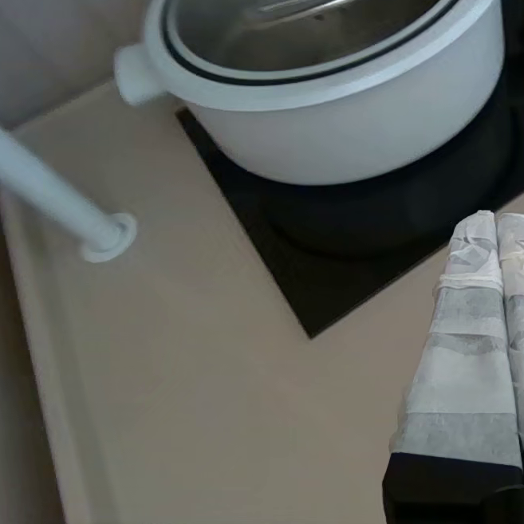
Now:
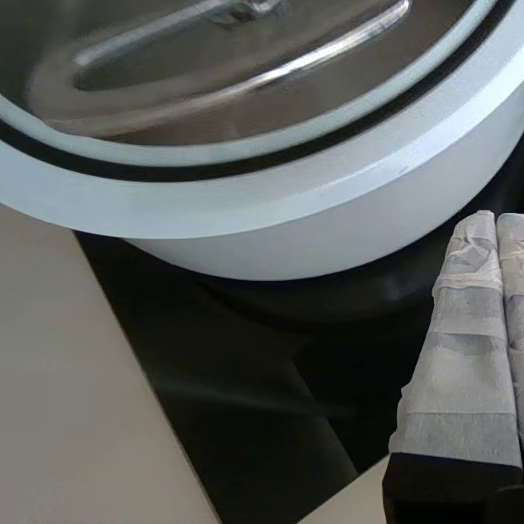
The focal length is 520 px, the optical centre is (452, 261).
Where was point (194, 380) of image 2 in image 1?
[284, 245]
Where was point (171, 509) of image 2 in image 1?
[267, 314]
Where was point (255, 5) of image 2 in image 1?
[333, 4]
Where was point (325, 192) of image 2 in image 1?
[366, 81]
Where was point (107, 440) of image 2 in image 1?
[229, 281]
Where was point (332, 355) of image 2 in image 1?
[371, 226]
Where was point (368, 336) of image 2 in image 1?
[394, 215]
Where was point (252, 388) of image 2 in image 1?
[320, 247]
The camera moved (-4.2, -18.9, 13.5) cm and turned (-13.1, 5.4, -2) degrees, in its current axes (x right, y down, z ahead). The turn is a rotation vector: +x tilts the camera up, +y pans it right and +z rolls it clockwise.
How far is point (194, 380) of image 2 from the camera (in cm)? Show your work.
Match in image 1: (284, 245)
Lens distortion: small
Corrected for the turn = (284, 245) rotated by (13.1, -5.4, 2) degrees = (223, 113)
Disparity in y = 113 - 380 = -267 px
Pixels from centre = 113 - 261 = -148 px
Depth = (focal length * move down - pixels from centre * move ahead) / disparity = (520 * (-18.9) - (-148) * 13.5) / (-267) = (-9828 - (-1998)) / (-267) = -7830 / (-267) = 29.3 cm
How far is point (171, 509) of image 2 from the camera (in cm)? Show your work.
Match in image 1: (267, 314)
Lens distortion: small
Corrected for the turn = (267, 314) rotated by (13.1, -5.4, 2) degrees = (209, 187)
Disparity in y = 187 - 509 = -322 px
Pixels from centre = 187 - 261 = -74 px
Depth = (focal length * move down - pixels from centre * move ahead) / disparity = (520 * (-18.9) - (-74) * 13.5) / (-322) = (-9828 - (-999)) / (-322) = -8829 / (-322) = 27.4 cm
